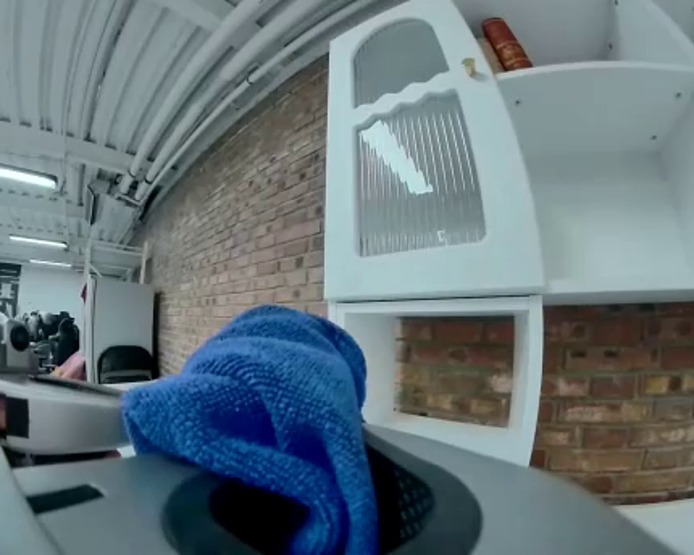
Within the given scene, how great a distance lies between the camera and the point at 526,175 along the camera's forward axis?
24.9 cm

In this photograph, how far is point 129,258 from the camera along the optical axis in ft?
7.025

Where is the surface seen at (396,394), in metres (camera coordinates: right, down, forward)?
(0.137, 0.315, 0.610)

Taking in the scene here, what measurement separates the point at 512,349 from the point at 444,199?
39.9 centimetres

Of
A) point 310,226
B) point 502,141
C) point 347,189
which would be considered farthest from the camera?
point 310,226

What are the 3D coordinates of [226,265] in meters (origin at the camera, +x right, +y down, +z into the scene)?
(-0.616, -0.072, 1.178)

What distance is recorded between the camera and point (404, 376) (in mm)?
609

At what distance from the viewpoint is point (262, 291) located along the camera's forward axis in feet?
3.231

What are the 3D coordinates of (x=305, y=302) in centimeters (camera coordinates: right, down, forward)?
(-14.4, 8.6, 84.1)

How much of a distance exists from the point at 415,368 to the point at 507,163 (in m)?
0.503

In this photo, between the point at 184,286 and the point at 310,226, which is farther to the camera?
the point at 184,286

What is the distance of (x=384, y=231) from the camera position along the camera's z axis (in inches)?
13.86

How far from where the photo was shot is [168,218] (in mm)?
1914

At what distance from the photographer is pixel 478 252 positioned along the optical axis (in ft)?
0.890

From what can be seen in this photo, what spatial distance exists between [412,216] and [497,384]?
443 millimetres

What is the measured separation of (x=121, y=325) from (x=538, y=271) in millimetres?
2340

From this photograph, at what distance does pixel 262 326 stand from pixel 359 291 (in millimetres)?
263

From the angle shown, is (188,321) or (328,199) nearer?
(328,199)

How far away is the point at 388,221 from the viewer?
35.2cm

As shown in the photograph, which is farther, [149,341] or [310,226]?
[149,341]

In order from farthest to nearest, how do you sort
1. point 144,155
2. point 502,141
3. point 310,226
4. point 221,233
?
point 144,155 > point 221,233 > point 310,226 > point 502,141

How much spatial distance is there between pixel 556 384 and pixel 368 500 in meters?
0.603

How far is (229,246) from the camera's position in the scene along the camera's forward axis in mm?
1184
